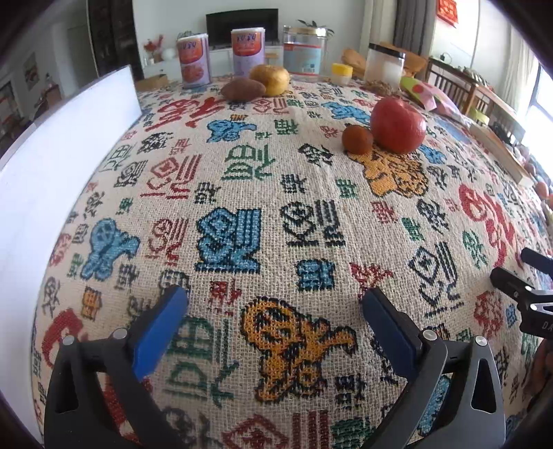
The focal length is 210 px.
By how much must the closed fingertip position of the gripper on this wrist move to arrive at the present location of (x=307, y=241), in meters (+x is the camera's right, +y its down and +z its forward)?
(0.021, -0.027, 0.001)

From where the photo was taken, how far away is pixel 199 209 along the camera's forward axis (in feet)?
0.480

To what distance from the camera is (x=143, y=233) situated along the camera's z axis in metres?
0.134

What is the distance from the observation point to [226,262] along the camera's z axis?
122mm

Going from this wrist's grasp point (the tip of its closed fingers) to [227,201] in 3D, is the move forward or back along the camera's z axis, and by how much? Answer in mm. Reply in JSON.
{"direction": "forward", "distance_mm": 20}

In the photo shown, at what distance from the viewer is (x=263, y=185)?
6.34 inches

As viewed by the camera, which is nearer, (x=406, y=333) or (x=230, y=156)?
(x=406, y=333)

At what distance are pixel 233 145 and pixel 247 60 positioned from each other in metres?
0.249

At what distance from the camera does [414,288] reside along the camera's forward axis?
109mm

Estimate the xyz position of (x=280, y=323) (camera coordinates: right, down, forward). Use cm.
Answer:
(0.4, 4.8, 10.1)

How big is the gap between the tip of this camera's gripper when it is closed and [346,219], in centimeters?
6.6

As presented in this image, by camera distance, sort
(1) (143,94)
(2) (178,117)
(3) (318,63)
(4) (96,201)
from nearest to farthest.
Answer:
1. (4) (96,201)
2. (2) (178,117)
3. (3) (318,63)
4. (1) (143,94)

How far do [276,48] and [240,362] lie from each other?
2.761m

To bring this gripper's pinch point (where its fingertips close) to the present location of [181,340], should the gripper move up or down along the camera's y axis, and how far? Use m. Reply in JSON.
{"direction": "down", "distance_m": 0.024}

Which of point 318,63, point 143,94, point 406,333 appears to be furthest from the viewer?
point 143,94

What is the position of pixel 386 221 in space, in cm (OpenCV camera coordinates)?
(8.2, -0.5, 14.1)

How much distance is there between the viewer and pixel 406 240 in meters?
0.130

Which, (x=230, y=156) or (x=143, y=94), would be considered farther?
(x=143, y=94)

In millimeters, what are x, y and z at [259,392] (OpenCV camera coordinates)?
(-7, 78, 80)

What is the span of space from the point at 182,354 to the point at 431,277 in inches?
6.27

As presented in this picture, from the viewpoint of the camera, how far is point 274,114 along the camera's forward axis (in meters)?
0.243

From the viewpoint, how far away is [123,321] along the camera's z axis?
0.096m

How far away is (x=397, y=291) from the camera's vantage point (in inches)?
4.29

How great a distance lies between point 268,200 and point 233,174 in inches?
1.66

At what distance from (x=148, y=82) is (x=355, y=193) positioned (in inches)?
109.24

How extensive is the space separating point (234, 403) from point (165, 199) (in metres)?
0.148
